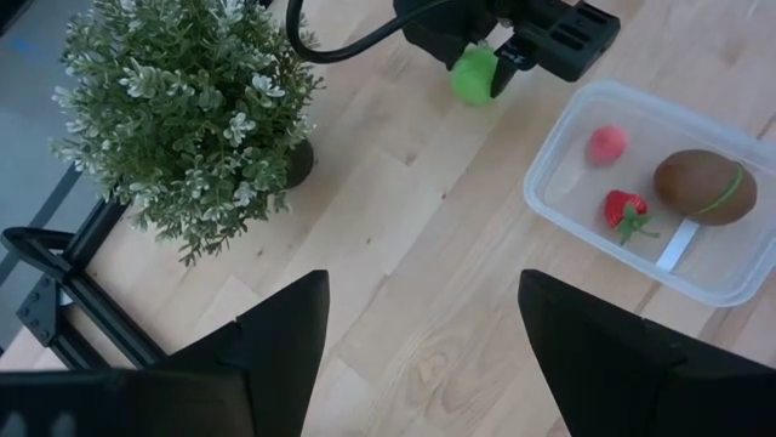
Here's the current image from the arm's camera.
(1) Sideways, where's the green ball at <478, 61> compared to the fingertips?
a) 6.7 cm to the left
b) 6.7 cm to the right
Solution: b
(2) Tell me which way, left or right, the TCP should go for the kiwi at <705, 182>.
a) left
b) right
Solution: b
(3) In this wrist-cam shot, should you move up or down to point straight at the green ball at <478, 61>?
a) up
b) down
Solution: a
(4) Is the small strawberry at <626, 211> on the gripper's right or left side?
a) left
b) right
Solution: b
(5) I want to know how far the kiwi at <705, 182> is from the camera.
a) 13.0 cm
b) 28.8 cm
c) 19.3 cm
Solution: b
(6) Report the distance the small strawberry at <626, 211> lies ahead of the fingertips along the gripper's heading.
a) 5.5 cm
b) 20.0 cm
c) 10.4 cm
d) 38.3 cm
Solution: b
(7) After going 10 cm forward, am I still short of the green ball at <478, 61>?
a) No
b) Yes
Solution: b
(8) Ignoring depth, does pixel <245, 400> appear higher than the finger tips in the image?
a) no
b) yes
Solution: a
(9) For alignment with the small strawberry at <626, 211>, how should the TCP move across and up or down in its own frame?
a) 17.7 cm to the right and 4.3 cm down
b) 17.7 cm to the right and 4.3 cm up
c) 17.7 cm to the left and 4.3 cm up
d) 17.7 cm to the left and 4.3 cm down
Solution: a
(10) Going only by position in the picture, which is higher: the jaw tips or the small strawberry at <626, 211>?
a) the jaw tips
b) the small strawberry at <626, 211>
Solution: b
